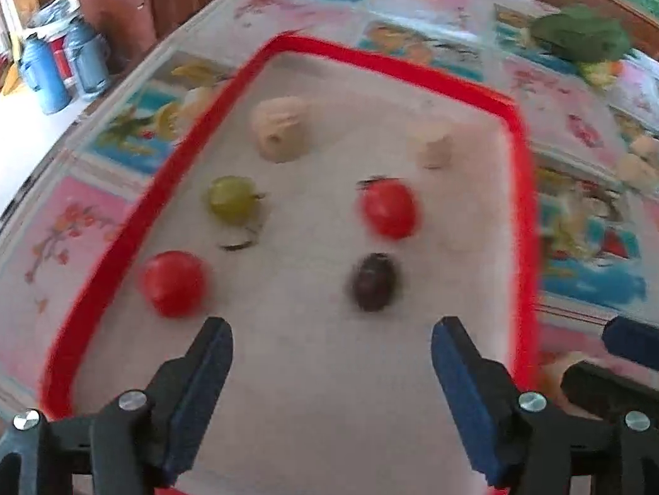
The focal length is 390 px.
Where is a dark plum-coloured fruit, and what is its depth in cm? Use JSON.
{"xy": [374, 281], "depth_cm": 17.2}
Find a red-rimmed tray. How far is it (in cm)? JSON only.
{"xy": [522, 168], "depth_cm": 22.5}
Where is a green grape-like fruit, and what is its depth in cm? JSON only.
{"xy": [230, 199], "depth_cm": 19.2}
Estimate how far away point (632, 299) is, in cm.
20.5
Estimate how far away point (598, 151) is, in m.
0.289
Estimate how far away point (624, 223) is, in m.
0.243
